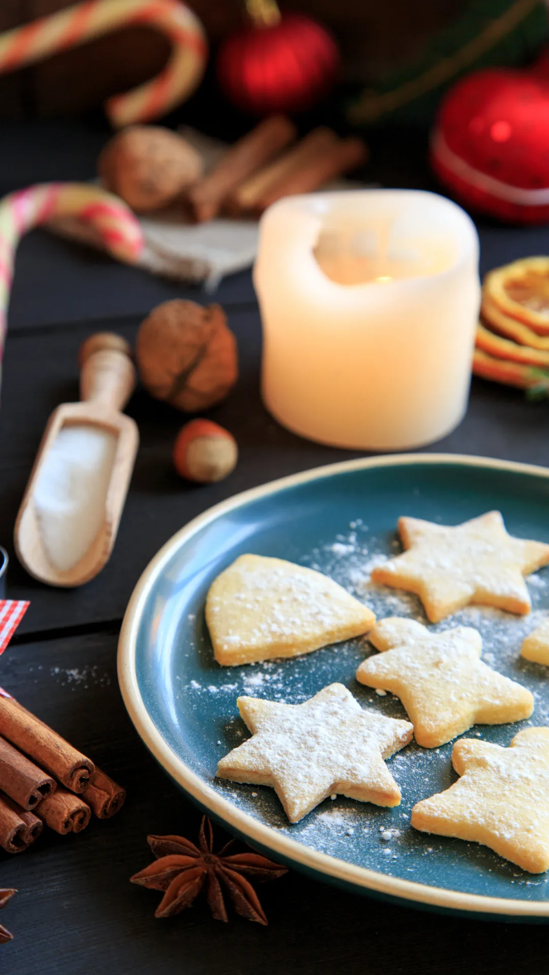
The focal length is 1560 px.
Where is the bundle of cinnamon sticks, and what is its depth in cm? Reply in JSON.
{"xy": [273, 168], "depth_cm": 70.5}
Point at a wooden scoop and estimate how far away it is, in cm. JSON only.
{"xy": [94, 413], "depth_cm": 52.1}
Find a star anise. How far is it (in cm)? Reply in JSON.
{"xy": [208, 873], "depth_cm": 39.6}
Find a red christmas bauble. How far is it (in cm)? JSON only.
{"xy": [277, 65], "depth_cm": 73.8}
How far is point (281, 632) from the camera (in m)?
0.446
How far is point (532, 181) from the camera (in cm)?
66.4
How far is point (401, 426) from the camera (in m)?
0.535
